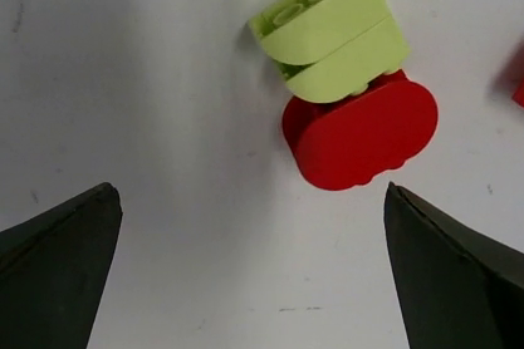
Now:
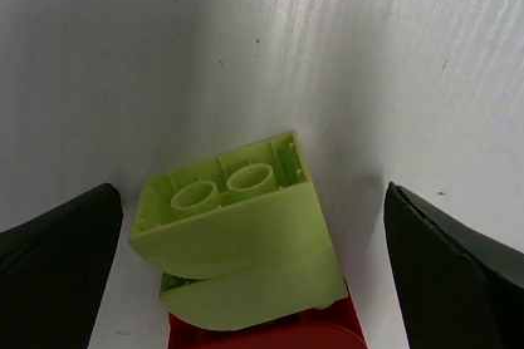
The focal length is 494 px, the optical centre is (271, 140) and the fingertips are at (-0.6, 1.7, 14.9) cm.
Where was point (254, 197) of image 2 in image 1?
out of view
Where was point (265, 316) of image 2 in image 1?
[357, 84]
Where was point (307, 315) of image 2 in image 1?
[385, 78]
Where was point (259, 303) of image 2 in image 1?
[351, 73]
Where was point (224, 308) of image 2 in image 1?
[328, 83]
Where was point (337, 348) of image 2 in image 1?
[411, 99]
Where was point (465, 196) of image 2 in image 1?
out of view
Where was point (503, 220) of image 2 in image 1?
out of view
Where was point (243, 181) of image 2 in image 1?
out of view
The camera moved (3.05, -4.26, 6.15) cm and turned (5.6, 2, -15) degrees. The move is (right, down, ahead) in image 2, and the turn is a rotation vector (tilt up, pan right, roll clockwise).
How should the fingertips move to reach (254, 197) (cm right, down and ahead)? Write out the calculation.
Match in image 1: out of view, so can't triangulate
Depth: about 11.9 cm
Right of the camera = (x - centre x) * depth / focal length = (254 - 271) * 11.9 / 494 = -0.4 cm
Down from the camera = (y - centre y) * depth / focal length = (197 - 140) * 11.9 / 494 = 1.4 cm
Offset = (right, down, depth) - fingertips = (-0.4, 1.4, 11.9) - (-0.6, 1.7, 14.9) = (0.2, -0.3, -3.0) cm
Between the fingers? no
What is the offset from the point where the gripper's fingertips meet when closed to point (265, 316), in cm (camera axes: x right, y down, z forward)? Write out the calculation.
Match in image 1: (357, 84)
Lens distortion: small
Corrected for the turn = (357, 84) rotated by (-5.6, -2, 15) degrees = (344, 154)
Parallax in y = 154 - 316 = -162 px
Pixels from centre = 154 - 140 = 14 px
Depth = (focal length * move down - pixels from centre * move ahead) / parallax = (494 * (-4.26) - 14 * 6.15) / (-162) = (-2104.44 - 86.1) / (-162) = -2190.54 / (-162) = 13.5 cm
Right of the camera = (x - centre x) * depth / focal length = (265 - 271) * 13.5 / 494 = -0.2 cm
Down from the camera = (y - centre y) * depth / focal length = (316 - 140) * 13.5 / 494 = 4.8 cm
Offset = (right, down, depth) - fingertips = (-0.2, 4.8, 13.5) - (-0.6, 1.7, 14.9) = (0.4, 3.1, -1.4) cm
Between the fingers? maybe
